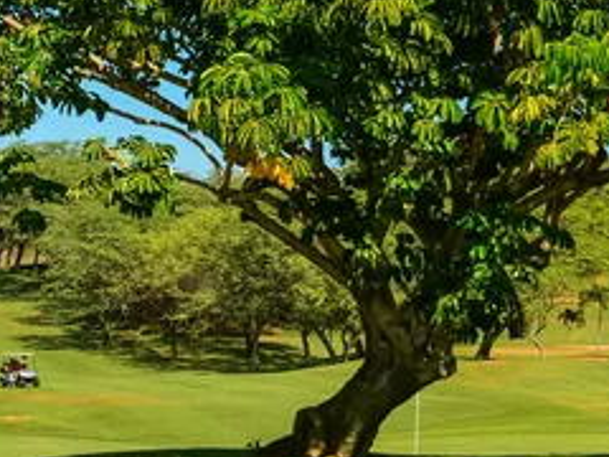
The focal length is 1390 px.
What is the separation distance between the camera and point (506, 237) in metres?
21.4

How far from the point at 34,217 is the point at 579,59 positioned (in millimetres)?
8775

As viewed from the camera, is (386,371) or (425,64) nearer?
(425,64)

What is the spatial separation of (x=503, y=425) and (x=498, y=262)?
26883 millimetres

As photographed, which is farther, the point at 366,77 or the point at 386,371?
the point at 386,371

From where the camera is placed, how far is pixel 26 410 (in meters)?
51.9

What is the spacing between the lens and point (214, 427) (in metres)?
47.6

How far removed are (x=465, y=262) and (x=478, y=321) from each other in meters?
0.97

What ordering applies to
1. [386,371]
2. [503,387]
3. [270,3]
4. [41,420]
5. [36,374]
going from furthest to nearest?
[36,374], [503,387], [41,420], [386,371], [270,3]

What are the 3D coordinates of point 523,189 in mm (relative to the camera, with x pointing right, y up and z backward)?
(3712, 672, -24081)

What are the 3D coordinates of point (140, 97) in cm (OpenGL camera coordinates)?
(-276, 221, -2338)

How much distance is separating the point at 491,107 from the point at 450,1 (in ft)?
7.02

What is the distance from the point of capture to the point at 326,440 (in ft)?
81.4

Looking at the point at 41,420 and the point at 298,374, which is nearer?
the point at 41,420

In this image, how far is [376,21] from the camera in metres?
19.7

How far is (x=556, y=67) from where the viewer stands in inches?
787

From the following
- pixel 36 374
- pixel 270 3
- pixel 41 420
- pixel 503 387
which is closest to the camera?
pixel 270 3

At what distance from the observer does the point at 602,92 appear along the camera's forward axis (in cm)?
2089

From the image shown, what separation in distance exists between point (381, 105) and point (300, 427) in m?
6.81

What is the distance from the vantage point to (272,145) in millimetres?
19155

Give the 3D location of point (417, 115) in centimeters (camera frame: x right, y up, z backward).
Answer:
(167, 168, -2092)

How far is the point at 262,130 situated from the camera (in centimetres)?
1897

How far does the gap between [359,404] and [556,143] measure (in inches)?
261
